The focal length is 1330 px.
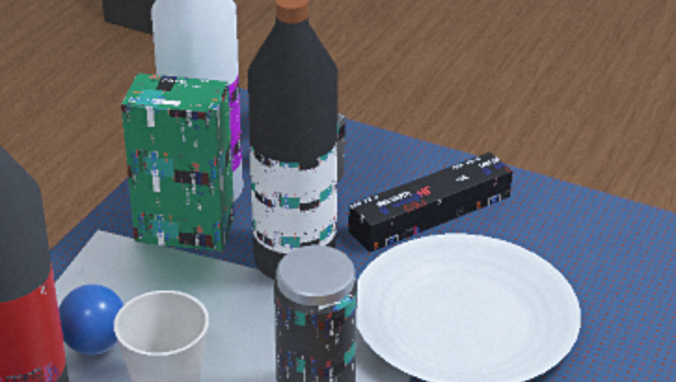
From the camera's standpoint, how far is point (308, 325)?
1167 millimetres

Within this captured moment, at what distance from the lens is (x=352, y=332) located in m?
1.200

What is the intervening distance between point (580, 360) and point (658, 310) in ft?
0.381

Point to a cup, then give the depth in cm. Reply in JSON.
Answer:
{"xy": [162, 332], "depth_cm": 127.6}

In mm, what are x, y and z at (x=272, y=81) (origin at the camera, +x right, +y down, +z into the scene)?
(-62, -104, 1253)

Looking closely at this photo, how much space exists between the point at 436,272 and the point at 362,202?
115mm

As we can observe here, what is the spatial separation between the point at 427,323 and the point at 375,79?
1.676 meters

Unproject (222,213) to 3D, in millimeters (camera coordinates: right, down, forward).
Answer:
(-122, 24, 1411)

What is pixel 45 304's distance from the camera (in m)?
1.168

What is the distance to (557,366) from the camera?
4.269 ft

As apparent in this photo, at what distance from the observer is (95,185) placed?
2.649 m

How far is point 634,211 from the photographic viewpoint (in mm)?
1496

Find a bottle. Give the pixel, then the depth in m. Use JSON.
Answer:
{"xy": [293, 138], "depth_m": 1.282}

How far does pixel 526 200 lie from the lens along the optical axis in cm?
151.0

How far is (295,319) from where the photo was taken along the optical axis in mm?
1168
